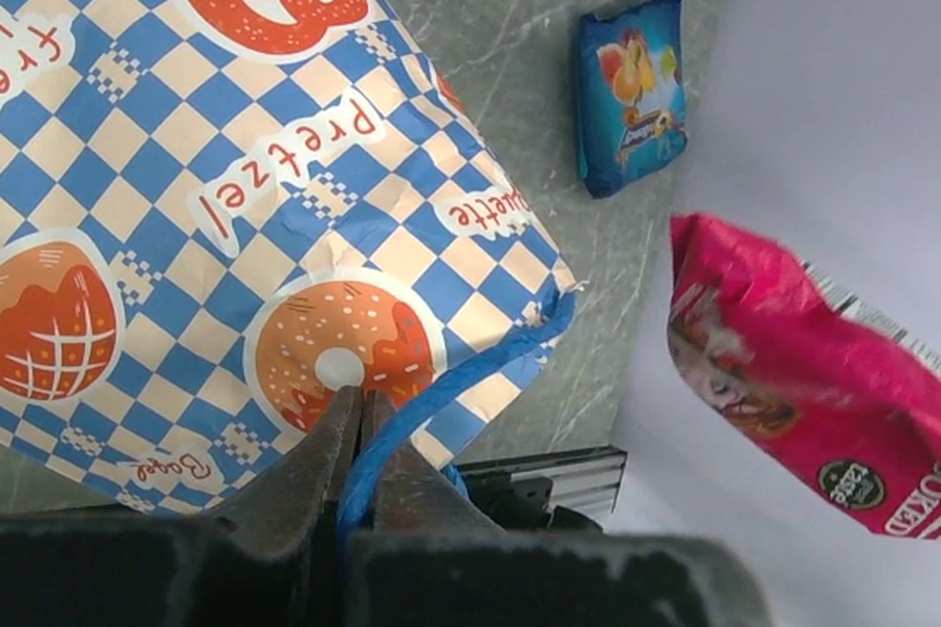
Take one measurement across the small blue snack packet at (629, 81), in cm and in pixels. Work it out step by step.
Physical span ~ 17.5 cm
Edges: (629, 9), (631, 183)
Span in pixels = sqrt((631 - 629)**2 + (183 - 9)**2) = 174 px
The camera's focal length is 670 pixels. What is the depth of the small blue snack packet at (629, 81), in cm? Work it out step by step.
Distance from the camera = focal length * physical span / span in pixels = 670 * 17.5 / 174 = 67.4 cm
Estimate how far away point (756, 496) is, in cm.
82.7
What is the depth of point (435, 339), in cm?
15.3
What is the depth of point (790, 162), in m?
0.825
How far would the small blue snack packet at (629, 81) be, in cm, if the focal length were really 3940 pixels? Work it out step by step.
Distance from the camera = focal length * physical span / span in pixels = 3940 * 17.5 / 174 = 396.3 cm
